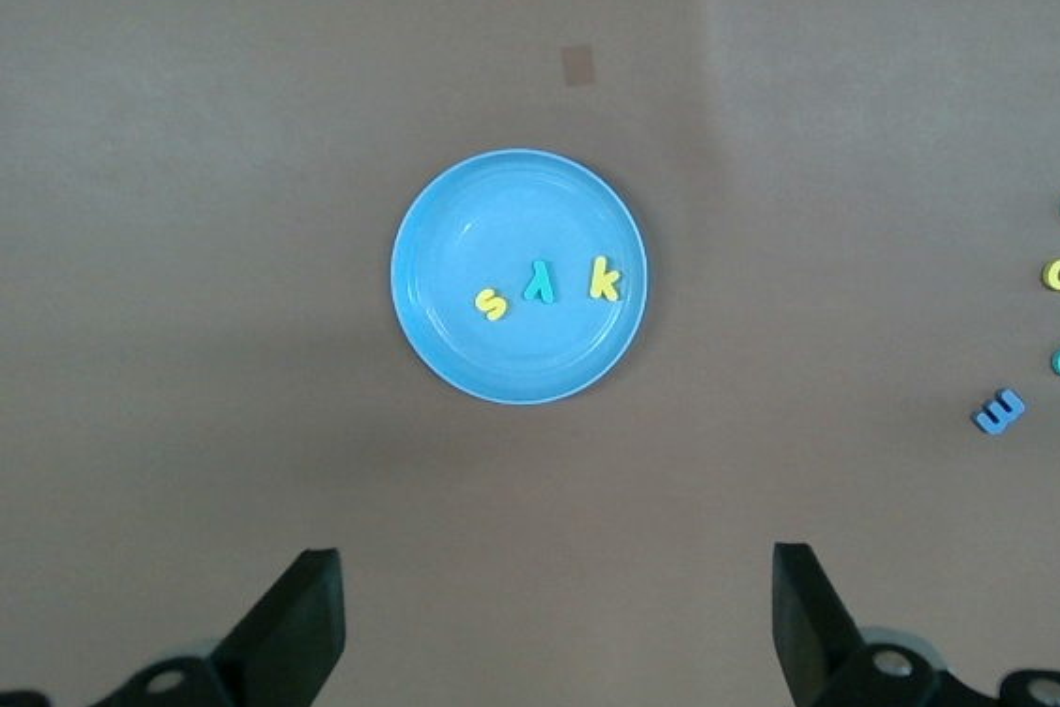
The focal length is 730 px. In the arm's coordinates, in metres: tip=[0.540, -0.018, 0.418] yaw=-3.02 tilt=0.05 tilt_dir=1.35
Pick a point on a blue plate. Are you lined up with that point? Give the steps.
Blue plate: pixel (515, 198)
Where the gripper would land: (603, 292)
Error right in the picture ≈ -0.066 m
Error up in the picture ≈ 0.075 m
Picture right, in the arm's axes = (cos(yaw), sin(yaw)) = (cos(-3.02), sin(-3.02)) = (-0.993, -0.121)
Picture up, in the arm's axes = (-sin(yaw), cos(yaw)) = (0.121, -0.993)
Move = error right × picture right + error up × picture up = -0.066 × (-0.993, -0.121) + 0.075 × (0.121, -0.993) = (0.075, -0.066) m
Target = tip + move = (0.540, -0.018) + (0.075, -0.066) = (0.615, -0.084) m
Distance to move = √(0.075² + (-0.066)²) = 0.100 m
Lined up (within 0.02 m)? 0.100 ≥ 0.02, so no
